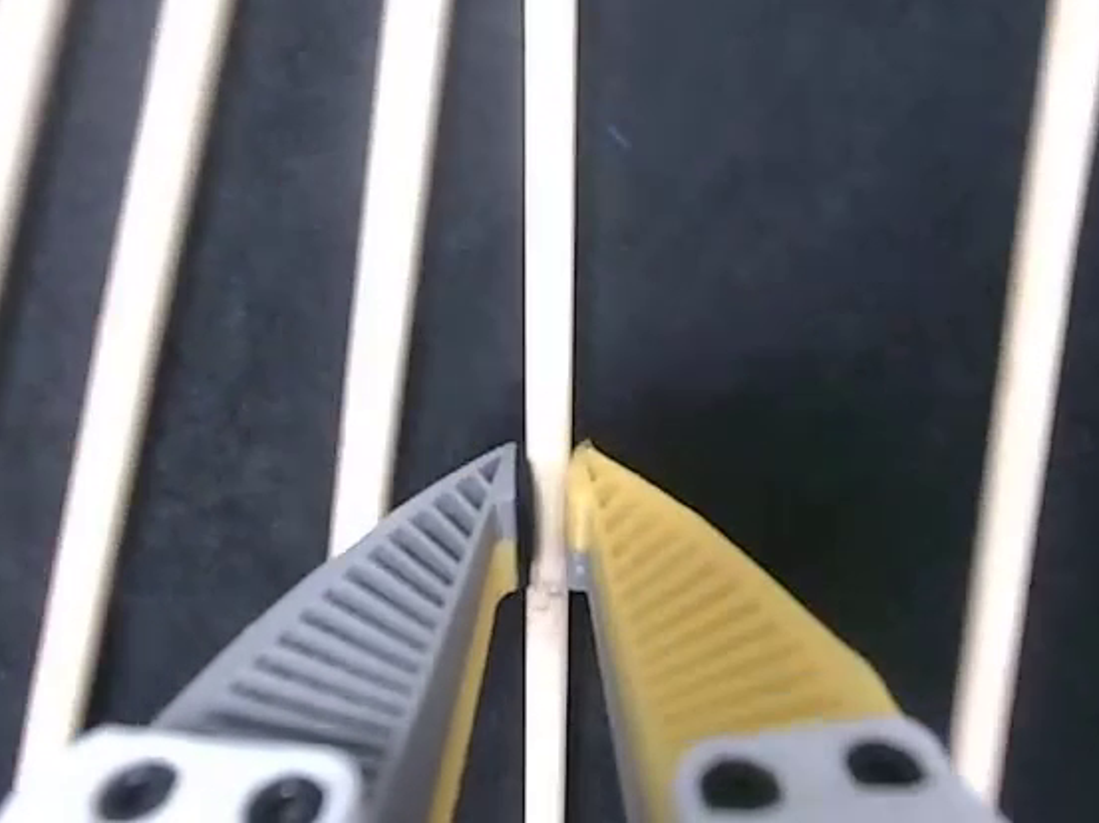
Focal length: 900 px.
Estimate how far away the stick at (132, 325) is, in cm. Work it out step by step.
Real span ≈ 1.0 cm
Edges: (100, 319), (162, 331)
Span in pixels = √((162 - 100)² + (331 - 319)²) = 63 px
Depth = focal length · real span / span in pixels = 900 · 1.0 / 63 = 14.3 cm
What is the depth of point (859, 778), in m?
0.07
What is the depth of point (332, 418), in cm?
14.9
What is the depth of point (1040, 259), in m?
0.14
